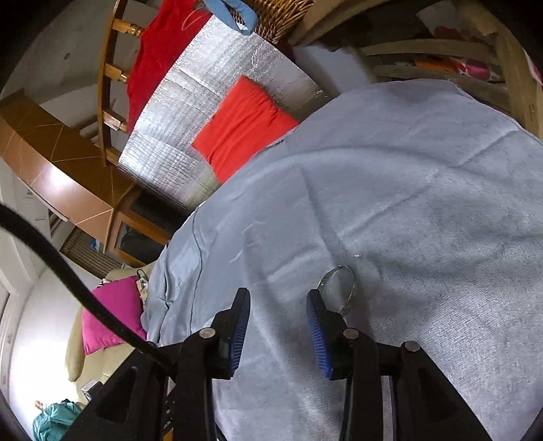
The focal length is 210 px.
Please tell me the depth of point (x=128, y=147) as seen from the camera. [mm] Point (x=128, y=147) sits about 825 mm away.
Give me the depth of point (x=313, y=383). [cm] Maybe 16.8 cm.
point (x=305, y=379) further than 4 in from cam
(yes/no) Yes.
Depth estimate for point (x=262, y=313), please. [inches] It's 11.1 in away.
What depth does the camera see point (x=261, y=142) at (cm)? 70.2 cm, roughly.
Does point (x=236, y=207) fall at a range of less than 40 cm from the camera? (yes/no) No.
